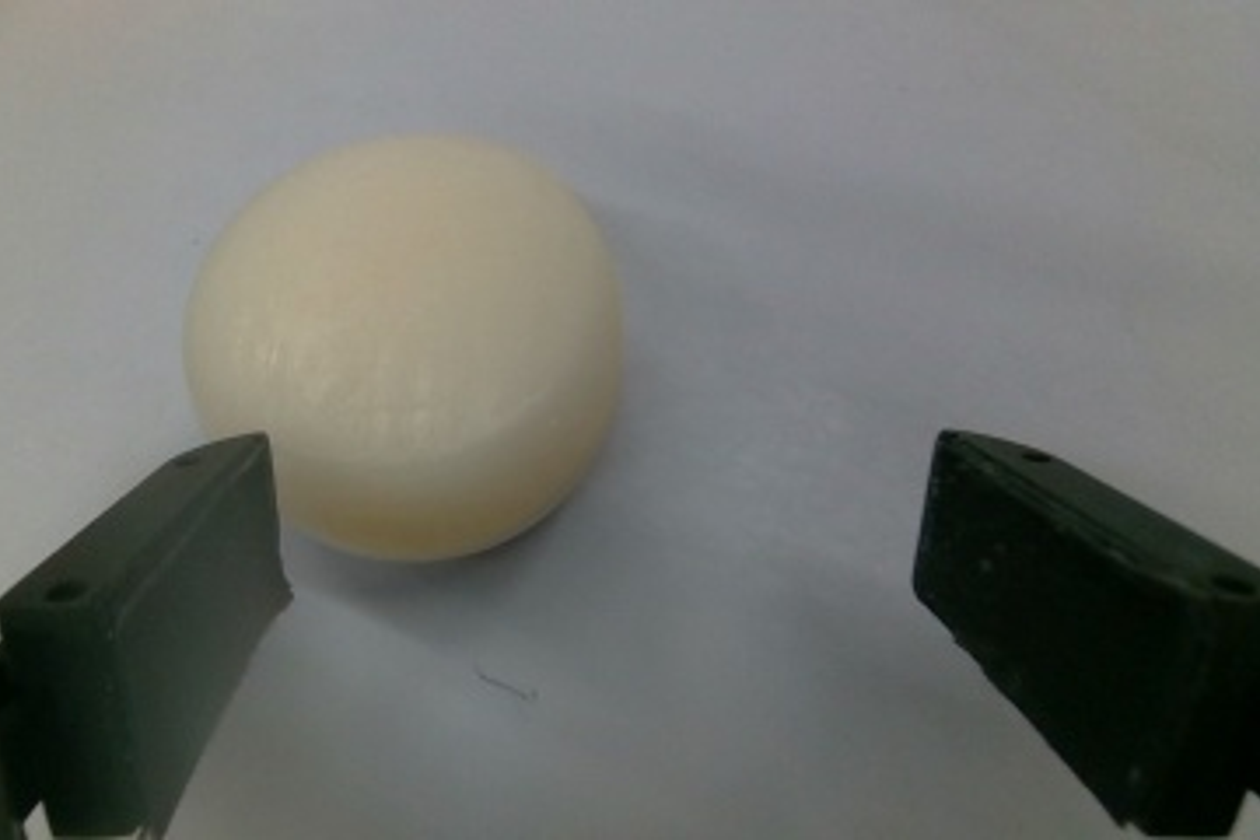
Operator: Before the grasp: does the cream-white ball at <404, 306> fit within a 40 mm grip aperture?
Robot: nope
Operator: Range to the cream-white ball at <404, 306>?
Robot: roughly 10.8 cm
